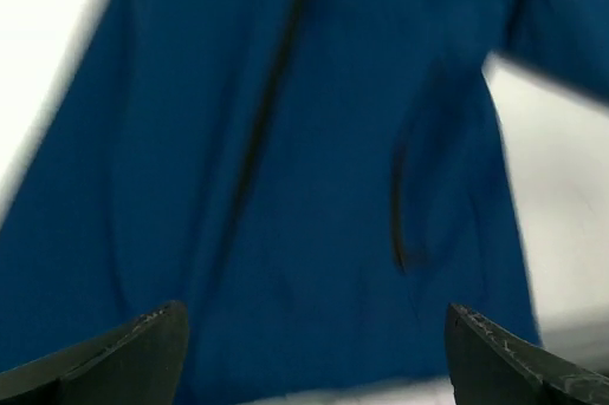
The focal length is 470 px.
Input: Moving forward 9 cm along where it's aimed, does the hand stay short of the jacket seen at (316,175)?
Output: Yes.
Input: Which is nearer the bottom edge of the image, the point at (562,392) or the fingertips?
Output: The point at (562,392).
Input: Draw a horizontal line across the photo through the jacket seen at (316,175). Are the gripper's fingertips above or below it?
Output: Below.
